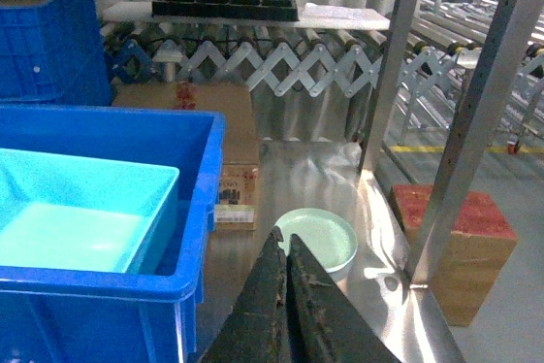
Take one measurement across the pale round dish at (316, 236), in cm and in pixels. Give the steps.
Physical size ≈ 18.3 cm
Opposite edges: (278, 220), (355, 253)
Size in the image = √((355 - 278)² + (253 - 220)²) = 84 px
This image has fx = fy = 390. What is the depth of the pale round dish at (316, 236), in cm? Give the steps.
Distance from the camera = focal length · physical size / size in the image = 390 · 18.3 / 84 = 85.0 cm
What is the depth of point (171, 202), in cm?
56.7
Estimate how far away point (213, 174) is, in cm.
47.8
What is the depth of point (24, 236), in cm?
60.3
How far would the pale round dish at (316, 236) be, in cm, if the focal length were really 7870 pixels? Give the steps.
Distance from the camera = focal length · physical size / size in the image = 7870 · 18.3 / 84 = 1714.5 cm
